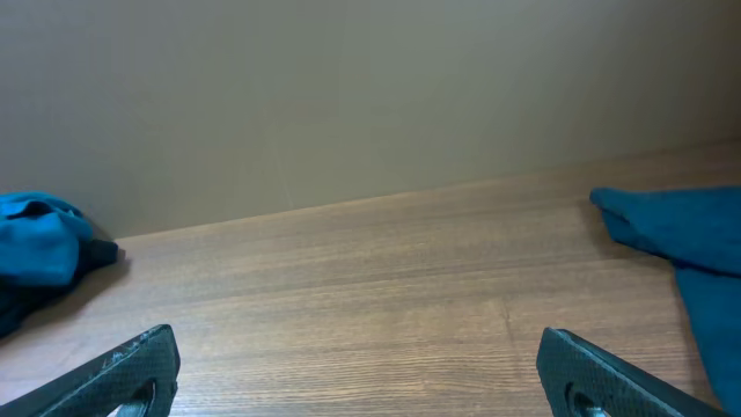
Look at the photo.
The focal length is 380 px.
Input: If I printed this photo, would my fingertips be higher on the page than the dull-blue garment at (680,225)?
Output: No.
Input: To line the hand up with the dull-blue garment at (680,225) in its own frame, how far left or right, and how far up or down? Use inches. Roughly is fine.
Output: Right 11 in, down 3 in.
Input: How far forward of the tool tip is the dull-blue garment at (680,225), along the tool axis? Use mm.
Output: 232 mm.
